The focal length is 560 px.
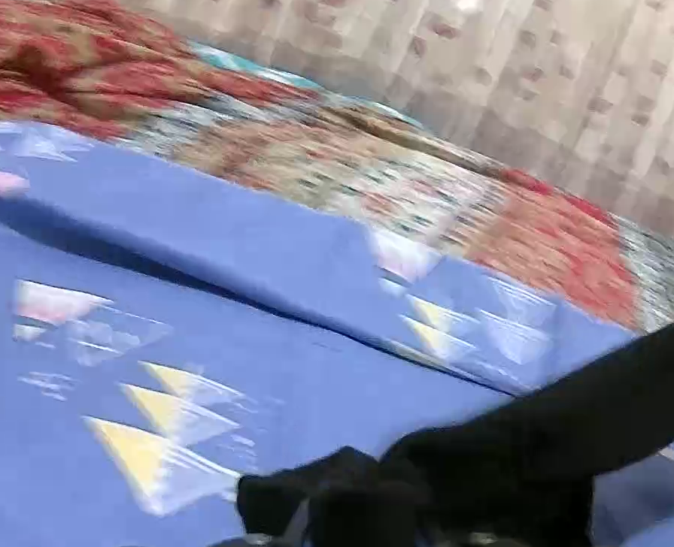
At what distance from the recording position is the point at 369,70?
50.28 inches

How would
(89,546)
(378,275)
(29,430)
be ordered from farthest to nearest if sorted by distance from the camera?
(378,275) > (29,430) > (89,546)

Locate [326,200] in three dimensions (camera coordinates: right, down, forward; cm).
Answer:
(-1.2, -8.2, 62.8)

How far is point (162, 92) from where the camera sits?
750mm

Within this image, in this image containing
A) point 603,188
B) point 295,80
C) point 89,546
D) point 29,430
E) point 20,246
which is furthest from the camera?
point 603,188

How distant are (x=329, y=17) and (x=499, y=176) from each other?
0.577 metres

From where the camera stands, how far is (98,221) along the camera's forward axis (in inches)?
20.20

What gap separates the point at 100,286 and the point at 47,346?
11.4 centimetres

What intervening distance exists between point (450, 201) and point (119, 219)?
39.3cm

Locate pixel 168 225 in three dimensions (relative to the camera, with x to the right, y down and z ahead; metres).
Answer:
(-0.166, -0.052, 0.538)

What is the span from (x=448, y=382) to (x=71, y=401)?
323 millimetres

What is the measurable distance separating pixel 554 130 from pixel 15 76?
118.1cm

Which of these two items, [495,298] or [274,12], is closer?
[495,298]

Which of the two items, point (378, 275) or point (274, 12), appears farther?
point (274, 12)

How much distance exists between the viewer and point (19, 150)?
57.7cm

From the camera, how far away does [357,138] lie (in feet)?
3.011

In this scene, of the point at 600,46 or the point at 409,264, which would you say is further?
the point at 600,46

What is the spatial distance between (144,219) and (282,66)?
0.860m

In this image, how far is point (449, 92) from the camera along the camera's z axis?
1.294 metres

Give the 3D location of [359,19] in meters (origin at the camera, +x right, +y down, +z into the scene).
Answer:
(0.044, -0.604, 1.228)

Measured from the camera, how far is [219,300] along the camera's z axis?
0.499 metres

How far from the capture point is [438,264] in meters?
0.599

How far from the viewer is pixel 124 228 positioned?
20.33 inches
